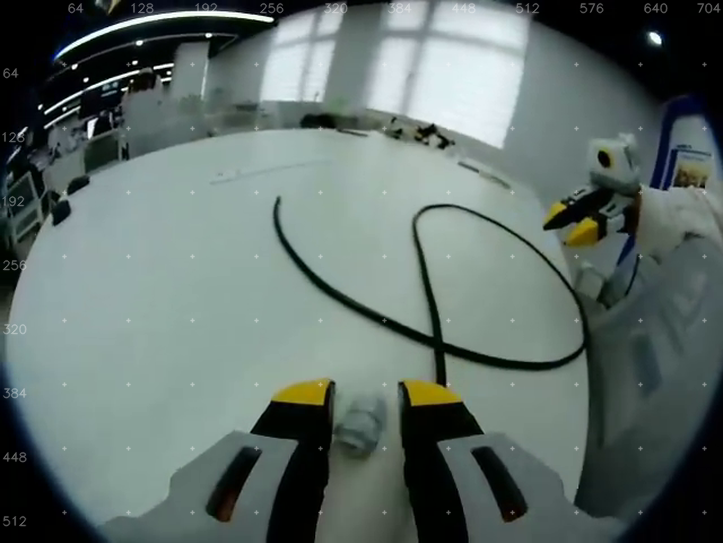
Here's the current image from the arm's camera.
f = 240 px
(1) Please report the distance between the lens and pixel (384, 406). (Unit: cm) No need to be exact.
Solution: 12 cm.
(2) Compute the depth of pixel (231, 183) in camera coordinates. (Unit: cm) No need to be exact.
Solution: 32 cm.
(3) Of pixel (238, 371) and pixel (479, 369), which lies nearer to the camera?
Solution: Pixel (238, 371).
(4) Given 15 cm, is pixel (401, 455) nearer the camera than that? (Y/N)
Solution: Y.
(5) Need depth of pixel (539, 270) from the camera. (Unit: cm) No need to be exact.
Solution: 30 cm.
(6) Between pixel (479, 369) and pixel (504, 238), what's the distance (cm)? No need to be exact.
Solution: 30 cm.
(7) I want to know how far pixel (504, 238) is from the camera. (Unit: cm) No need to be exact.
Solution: 37 cm.
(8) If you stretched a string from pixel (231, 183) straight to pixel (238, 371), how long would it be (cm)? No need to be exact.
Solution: 32 cm.
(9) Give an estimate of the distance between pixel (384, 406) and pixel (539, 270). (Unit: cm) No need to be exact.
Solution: 33 cm.
